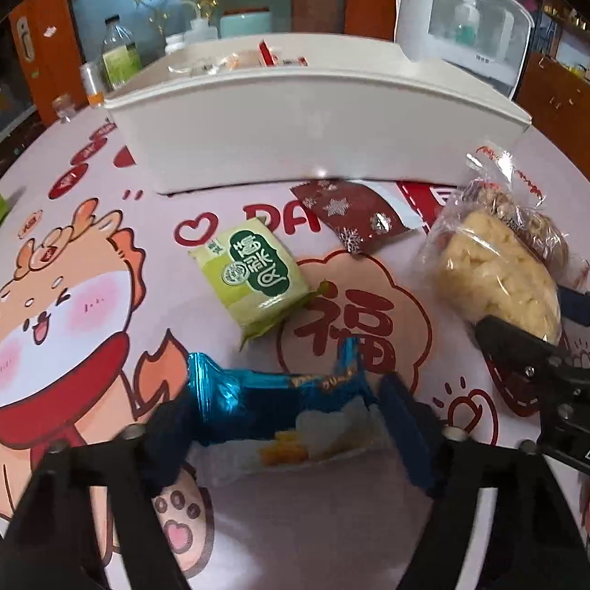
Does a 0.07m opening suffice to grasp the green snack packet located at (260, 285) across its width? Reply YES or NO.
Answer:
YES.
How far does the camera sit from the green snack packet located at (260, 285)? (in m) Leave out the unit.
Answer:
0.127
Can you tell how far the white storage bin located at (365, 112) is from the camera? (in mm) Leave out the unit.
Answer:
138
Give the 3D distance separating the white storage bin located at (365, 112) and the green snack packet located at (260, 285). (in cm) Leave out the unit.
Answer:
12.2
